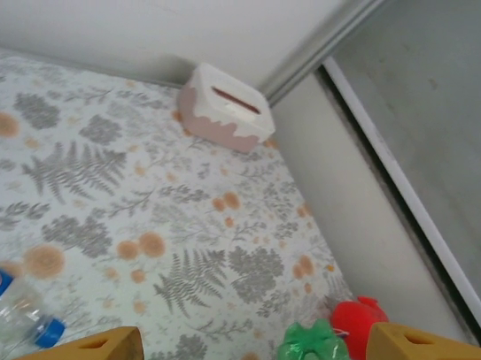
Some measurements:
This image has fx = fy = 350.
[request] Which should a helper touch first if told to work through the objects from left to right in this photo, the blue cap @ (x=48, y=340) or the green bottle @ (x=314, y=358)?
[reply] The blue cap
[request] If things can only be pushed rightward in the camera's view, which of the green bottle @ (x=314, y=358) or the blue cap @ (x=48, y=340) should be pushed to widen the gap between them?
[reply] The green bottle
